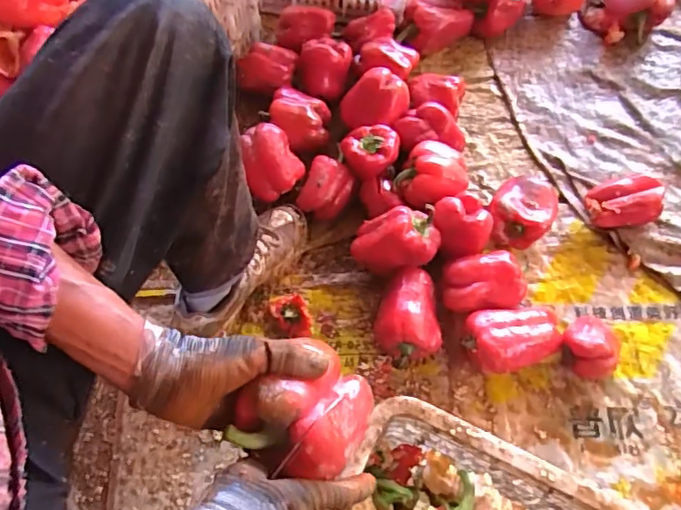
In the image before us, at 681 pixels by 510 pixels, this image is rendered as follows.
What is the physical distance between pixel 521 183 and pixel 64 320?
0.698 meters

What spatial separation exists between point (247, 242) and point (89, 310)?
34.4cm

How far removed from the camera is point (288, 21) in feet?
3.322

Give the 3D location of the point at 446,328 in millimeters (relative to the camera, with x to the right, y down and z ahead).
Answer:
(151, 106, 826)

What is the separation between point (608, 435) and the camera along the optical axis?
78.7cm

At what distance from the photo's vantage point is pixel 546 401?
31.34 inches

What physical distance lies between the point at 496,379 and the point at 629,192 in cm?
34.9

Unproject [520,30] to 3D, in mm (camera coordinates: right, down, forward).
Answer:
(336, -422, 1091)

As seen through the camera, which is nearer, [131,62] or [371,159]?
[131,62]

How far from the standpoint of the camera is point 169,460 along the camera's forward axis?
29.93 inches

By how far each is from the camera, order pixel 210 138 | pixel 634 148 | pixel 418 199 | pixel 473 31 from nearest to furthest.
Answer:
pixel 210 138 < pixel 418 199 < pixel 634 148 < pixel 473 31

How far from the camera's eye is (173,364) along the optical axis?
0.392 meters

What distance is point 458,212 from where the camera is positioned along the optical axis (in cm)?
81.4

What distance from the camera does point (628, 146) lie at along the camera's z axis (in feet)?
3.184

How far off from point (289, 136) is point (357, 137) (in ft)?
0.399

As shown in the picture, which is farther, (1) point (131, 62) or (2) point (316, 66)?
(2) point (316, 66)

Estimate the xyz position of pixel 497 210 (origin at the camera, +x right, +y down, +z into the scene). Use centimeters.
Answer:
(23.6, -6.7, 87.6)

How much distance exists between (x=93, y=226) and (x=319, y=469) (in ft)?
0.795

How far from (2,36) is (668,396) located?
1.094 meters

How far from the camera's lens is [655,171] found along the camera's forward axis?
0.950 m

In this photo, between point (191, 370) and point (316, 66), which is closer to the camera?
point (191, 370)

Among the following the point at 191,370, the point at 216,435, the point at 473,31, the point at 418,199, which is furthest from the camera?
the point at 473,31

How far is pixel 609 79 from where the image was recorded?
1040 mm
